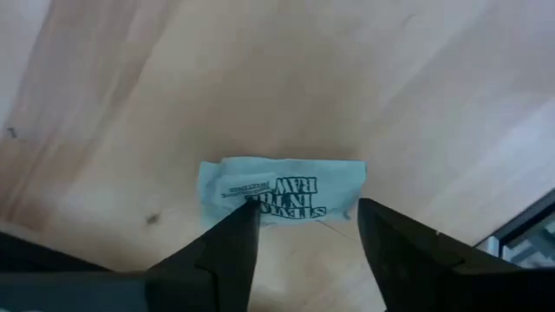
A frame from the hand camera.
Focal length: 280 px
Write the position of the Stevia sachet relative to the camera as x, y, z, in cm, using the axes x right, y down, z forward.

(0.0, 1.1, 10.3)

